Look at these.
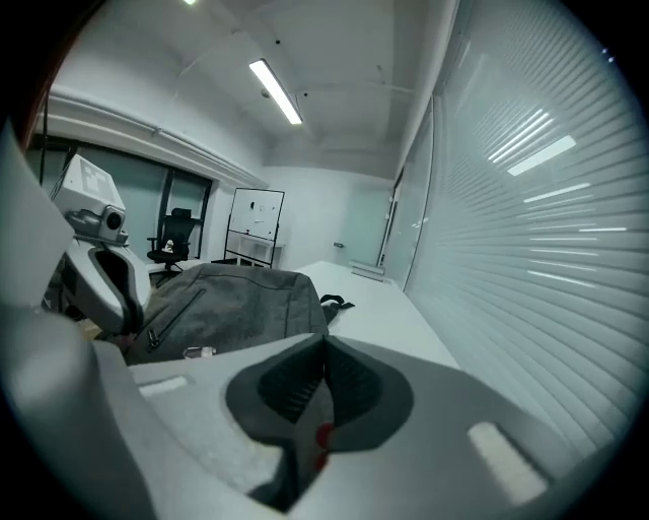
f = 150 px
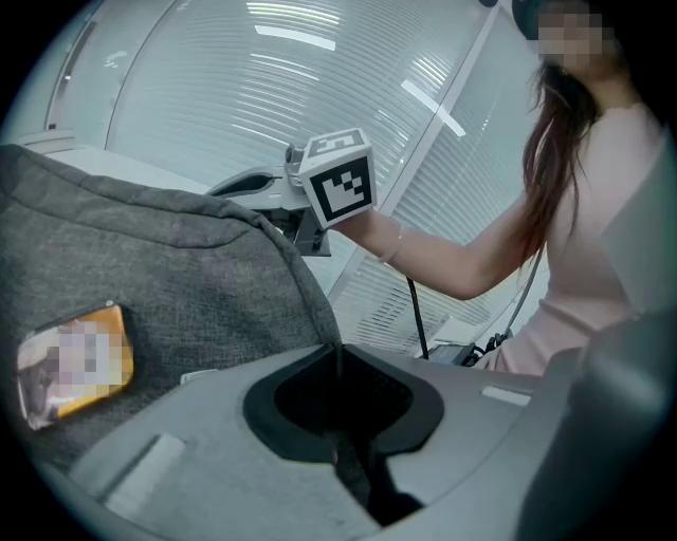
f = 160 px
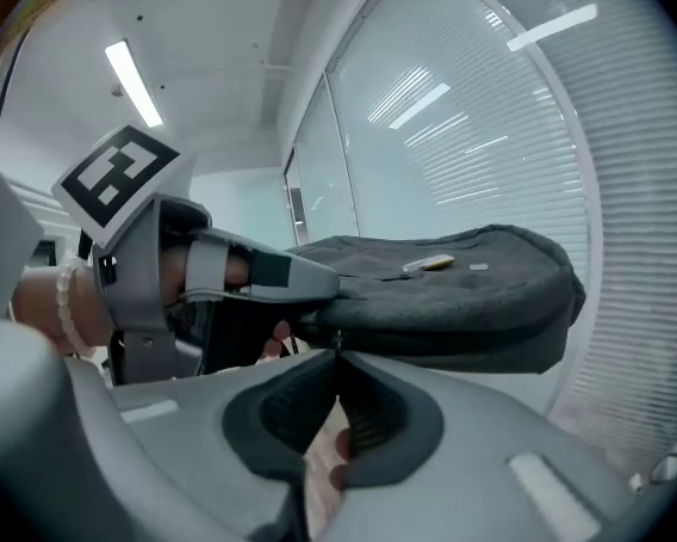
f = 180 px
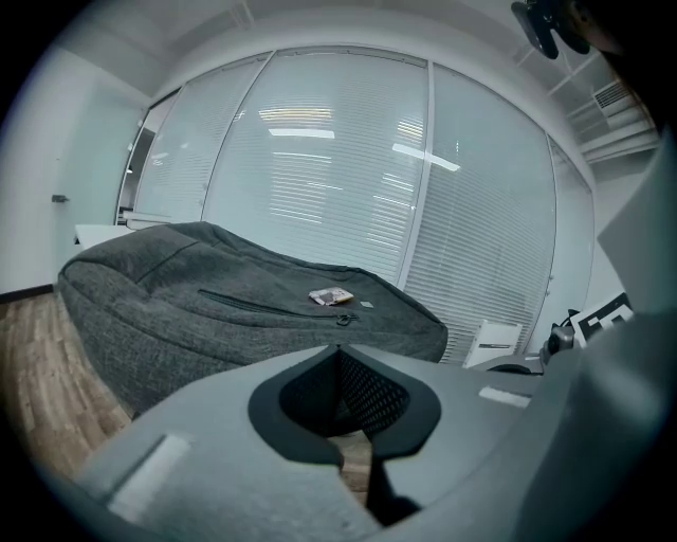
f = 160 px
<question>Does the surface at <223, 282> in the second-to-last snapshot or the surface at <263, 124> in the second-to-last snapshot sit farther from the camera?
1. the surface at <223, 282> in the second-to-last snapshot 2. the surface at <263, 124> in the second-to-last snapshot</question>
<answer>2.</answer>
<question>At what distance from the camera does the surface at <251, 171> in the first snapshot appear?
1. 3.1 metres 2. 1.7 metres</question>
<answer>1.</answer>
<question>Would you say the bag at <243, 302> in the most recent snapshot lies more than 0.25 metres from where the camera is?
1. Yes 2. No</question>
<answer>2.</answer>
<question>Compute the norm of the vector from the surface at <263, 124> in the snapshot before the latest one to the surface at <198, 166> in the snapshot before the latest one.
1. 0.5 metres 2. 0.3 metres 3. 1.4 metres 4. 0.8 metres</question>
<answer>3.</answer>
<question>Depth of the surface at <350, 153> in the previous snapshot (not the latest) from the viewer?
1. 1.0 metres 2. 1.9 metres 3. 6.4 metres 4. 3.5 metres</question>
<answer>1.</answer>
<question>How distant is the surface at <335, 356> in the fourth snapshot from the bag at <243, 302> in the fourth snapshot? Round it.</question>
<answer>0.1 metres</answer>
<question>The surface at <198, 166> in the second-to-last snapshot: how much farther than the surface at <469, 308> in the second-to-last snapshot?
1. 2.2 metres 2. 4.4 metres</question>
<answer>1.</answer>
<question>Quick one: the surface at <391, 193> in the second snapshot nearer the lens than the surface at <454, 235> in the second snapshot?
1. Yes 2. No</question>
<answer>1.</answer>
